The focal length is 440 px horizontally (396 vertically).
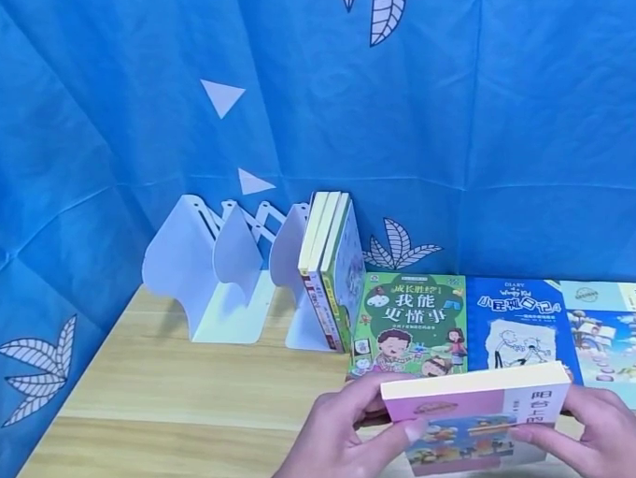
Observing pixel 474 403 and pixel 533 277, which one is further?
pixel 533 277

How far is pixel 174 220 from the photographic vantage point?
25.48 inches

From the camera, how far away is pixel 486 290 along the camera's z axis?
66.0cm

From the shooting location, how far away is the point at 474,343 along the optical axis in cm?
60.3

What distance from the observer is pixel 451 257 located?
66.8 cm

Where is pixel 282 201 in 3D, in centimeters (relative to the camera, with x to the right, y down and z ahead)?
(-4.9, -6.0, 65.0)

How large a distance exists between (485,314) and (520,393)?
32.9 centimetres

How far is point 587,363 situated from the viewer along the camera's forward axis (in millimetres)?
550

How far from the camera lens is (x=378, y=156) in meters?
0.546

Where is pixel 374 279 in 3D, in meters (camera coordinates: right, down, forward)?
(0.093, 0.073, 0.724)

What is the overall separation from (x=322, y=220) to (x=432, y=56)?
0.251 meters

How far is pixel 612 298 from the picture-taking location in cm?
60.5

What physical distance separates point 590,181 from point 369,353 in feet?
1.276

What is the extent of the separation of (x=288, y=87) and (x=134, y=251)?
0.416 m

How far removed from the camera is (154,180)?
64.8cm

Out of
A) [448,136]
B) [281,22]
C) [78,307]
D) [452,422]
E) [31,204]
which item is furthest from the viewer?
[78,307]

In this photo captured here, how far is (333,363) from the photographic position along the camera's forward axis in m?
0.653

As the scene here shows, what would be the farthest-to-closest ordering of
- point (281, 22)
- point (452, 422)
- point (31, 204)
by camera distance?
point (31, 204), point (281, 22), point (452, 422)

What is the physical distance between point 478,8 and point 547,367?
339 mm

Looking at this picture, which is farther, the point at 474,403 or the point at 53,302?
the point at 53,302

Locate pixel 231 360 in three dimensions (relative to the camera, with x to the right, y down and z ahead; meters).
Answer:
(-0.119, 0.190, 0.679)

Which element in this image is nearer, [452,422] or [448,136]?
[452,422]

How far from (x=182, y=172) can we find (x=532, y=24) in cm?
48.7
